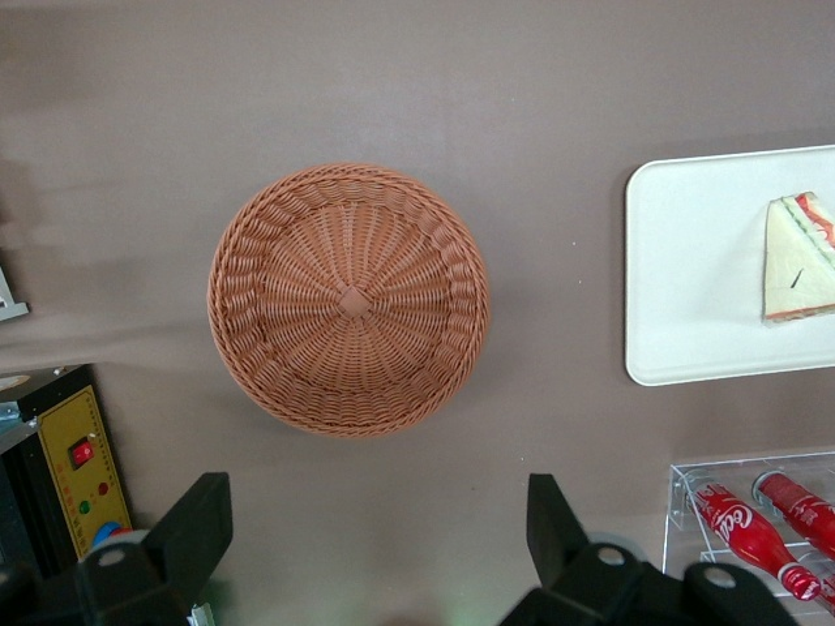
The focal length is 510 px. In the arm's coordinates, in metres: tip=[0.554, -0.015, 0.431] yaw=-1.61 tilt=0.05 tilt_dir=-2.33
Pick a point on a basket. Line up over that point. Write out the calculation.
Basket: at (350, 296)
Going straight down, the gripper lands at: (394, 293)
Gap right in the image ~ -0.050 m
Gap up in the image ~ -0.003 m
Image right, in the arm's axes = (cos(yaw), sin(yaw)) = (cos(-1.61), sin(-1.61)) = (-0.039, -0.999)
Image up, in the arm's axes = (-sin(yaw), cos(yaw)) = (0.999, -0.039)
Move = gap right * image right + gap up * image up = -0.050 * (-0.039, -0.999) + (-0.003) * (0.999, -0.039) = (-0.001, 0.050) m
Target = tip + move = (0.554, -0.015) + (-0.001, 0.050) = (0.553, 0.035) m
Length of the move = sqrt((-0.001)**2 + 0.050**2) = 0.050 m
Lined up before the move (within 0.02 m)? 0.050 >= 0.02, so no
